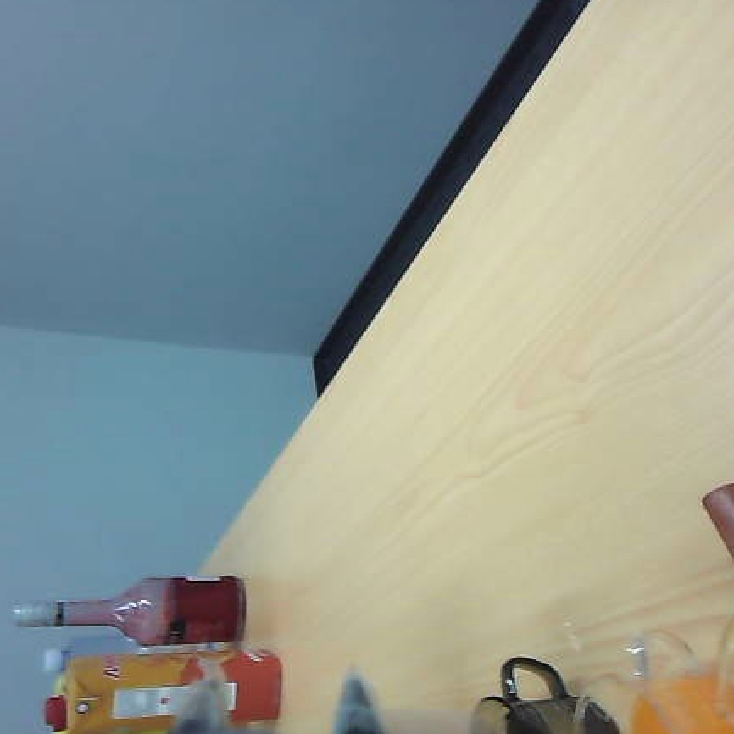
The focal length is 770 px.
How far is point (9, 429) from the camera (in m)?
2.28
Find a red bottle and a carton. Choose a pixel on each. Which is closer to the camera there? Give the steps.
Red bottle: pixel (141, 609), depth ~ 100.0 cm
Carton: pixel (170, 692), depth ~ 83.4 cm
Compare the depths: 83.4 < 100.0
Closer to the camera: carton
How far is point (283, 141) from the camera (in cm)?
193.3
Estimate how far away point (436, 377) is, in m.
0.62
